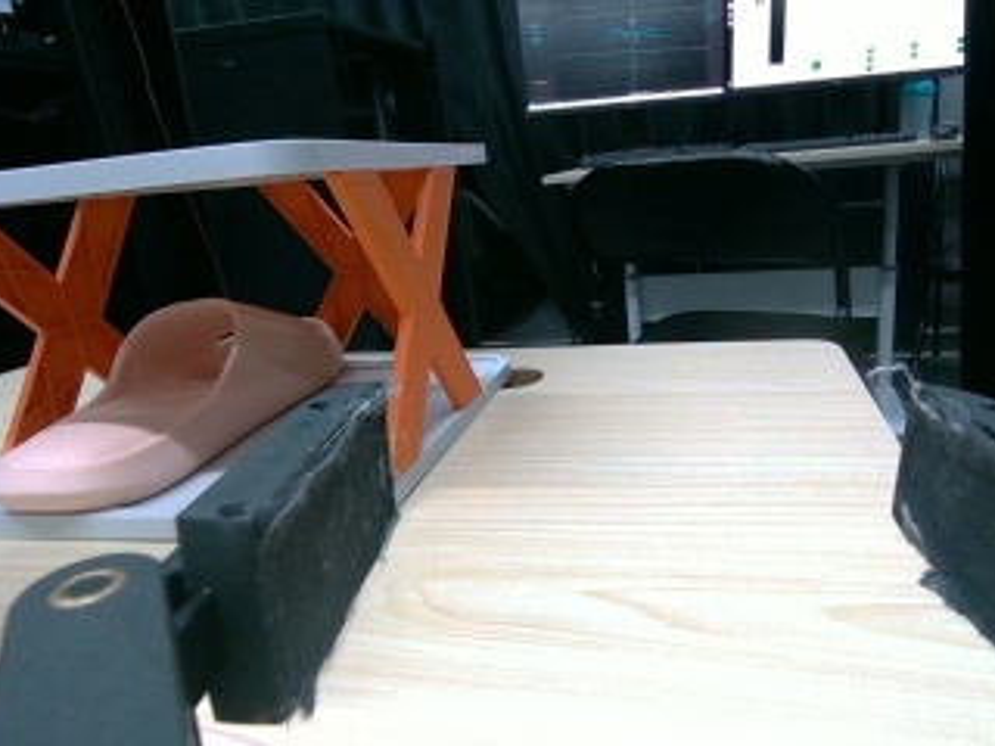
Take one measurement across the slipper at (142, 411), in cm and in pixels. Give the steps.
True size ≈ 19.2 cm
Edge pixels: (0, 506), (288, 316)
Size in the image = √((288 - 0)² + (506 - 316)²) = 345 px
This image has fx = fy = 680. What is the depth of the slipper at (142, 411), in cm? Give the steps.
Distance from the camera = focal length × true size / size in the image = 680 × 19.2 / 345 = 37.8 cm
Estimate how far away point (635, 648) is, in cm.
22.7
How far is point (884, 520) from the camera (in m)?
0.287
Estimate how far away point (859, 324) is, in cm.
197.0
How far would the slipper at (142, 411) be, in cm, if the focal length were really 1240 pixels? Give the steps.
Distance from the camera = focal length × true size / size in the image = 1240 × 19.2 / 345 = 69.0 cm
